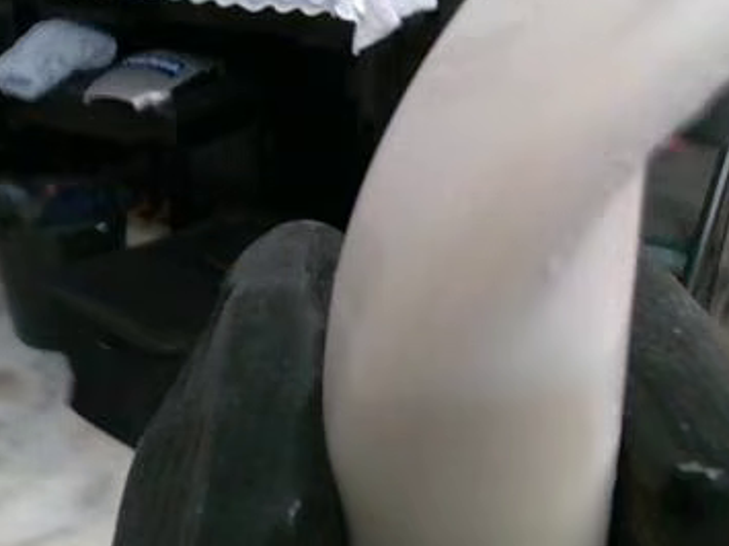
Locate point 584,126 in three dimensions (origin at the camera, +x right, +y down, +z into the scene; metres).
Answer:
(0.019, -0.013, 0.070)

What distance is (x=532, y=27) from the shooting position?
0.07m

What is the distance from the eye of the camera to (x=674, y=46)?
6.8cm

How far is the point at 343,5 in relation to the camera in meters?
1.21

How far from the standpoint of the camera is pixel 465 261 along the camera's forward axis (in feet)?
0.24

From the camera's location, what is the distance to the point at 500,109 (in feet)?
0.24

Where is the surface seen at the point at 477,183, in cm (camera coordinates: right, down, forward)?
(1.0, -0.8, 7.4)

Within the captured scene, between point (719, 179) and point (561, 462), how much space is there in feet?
3.30

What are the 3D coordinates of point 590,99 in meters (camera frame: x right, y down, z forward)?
(0.019, -0.015, 0.070)

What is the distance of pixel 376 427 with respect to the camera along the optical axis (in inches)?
2.49

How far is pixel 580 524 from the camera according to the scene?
0.208 feet

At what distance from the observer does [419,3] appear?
1.34m

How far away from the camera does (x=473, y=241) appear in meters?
0.07

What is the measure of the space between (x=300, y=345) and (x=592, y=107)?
1.26 inches
